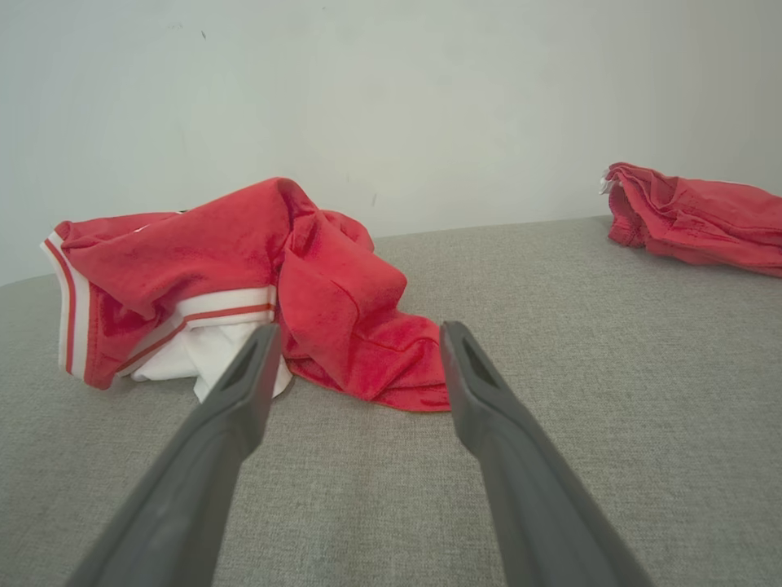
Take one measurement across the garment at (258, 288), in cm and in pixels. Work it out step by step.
True size ≈ 21.9 cm
Endpoints: (58, 275), (399, 298)
Size in pixels = √((399 - 58)² + (298 - 275)²) = 342 px
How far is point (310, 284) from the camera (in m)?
0.202
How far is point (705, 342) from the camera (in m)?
0.222
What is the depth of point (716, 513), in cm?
14.9
